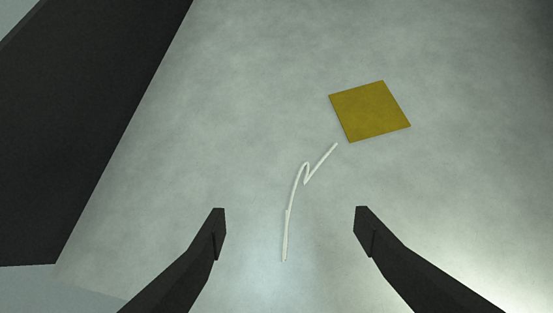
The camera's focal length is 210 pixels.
Calculate the distance from the point at (17, 195) to the tile near (368, 111). In meters, please.
Best guess: 0.656 m.

camera to the tile near (368, 111) distance pls
In meters, please.
It's 0.382 m away.

distance camera the point at (388, 49)
In meters, please.
Estimated at 0.441 m.

For this image, is the point at (351, 207) less than 0.19 m away from the camera?
nope

Estimate the distance that separates the point at (398, 70) and the point at (388, 49). In meters, please.
Looks like 0.060 m.

What's the z-distance of the point at (17, 195) from the camera in meters?
Around 0.389 m.

Which object has the greater depth, the point at (265, 190) or the point at (398, 70)?
The point at (398, 70) is deeper.

what is distance of the point at (49, 48) to the camera
In meters, please.
About 0.409 m from the camera.

